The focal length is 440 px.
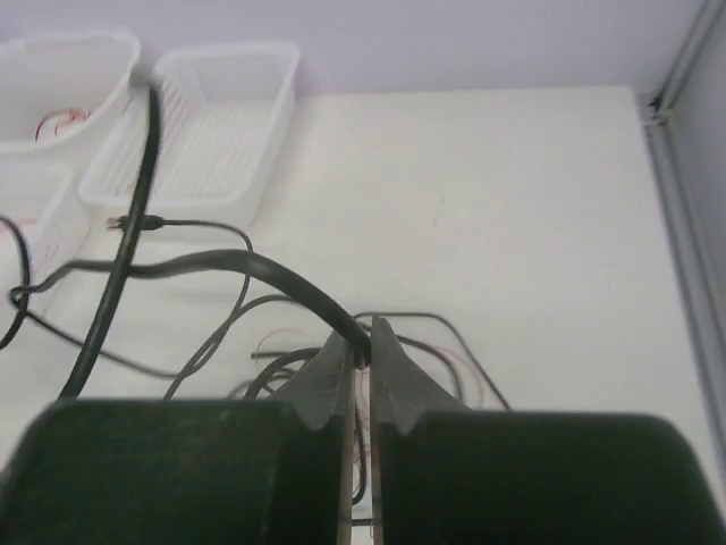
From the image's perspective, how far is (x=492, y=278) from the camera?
586mm

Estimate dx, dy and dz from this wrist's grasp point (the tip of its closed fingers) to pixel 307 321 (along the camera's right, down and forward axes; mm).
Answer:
(-79, 43, 435)

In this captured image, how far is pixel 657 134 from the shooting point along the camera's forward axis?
0.71 meters

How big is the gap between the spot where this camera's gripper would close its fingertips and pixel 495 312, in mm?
440

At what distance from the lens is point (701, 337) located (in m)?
0.53

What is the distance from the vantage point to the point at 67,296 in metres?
0.66

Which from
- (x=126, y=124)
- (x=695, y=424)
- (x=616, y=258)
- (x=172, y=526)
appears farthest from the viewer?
(x=126, y=124)

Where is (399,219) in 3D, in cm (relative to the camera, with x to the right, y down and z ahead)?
(4.7, -8.5, 66.1)

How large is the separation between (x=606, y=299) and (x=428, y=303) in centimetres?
22.3

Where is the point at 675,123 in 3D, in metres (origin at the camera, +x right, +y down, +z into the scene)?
(0.474, -0.236, 0.675)

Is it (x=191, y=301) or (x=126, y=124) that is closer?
(x=191, y=301)

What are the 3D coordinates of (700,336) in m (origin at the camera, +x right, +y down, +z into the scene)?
(0.402, 0.074, 0.528)

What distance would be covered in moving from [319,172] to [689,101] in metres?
0.57

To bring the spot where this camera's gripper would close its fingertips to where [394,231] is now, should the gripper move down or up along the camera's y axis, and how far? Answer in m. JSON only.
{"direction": "up", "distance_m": 0.084}

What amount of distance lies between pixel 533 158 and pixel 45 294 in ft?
2.58

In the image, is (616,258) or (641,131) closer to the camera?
(616,258)

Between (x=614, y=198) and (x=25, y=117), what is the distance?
3.537 feet

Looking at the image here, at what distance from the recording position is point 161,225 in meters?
0.64

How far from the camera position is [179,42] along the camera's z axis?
0.75 meters

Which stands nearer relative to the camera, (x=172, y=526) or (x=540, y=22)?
(x=172, y=526)

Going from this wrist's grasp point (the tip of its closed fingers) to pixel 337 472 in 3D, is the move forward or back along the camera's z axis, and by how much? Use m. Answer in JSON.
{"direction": "back", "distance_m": 0.094}

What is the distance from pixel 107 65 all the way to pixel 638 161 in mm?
922

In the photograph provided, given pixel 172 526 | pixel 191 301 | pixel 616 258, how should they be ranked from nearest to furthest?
pixel 172 526 < pixel 616 258 < pixel 191 301

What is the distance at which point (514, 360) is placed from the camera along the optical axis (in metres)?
0.52

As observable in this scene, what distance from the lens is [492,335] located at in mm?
542

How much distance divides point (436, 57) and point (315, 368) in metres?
0.73

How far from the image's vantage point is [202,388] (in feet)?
1.80
